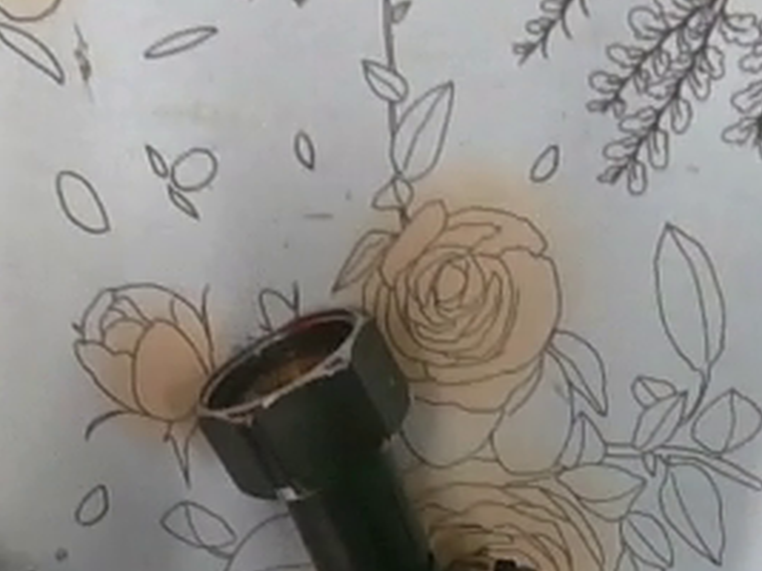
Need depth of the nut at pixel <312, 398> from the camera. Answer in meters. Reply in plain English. The nut at pixel <312, 398> is at a depth of 0.127m.
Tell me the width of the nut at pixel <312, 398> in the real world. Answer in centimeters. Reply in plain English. To fit around the nut at pixel <312, 398>, the fingers should spread 2.4cm.
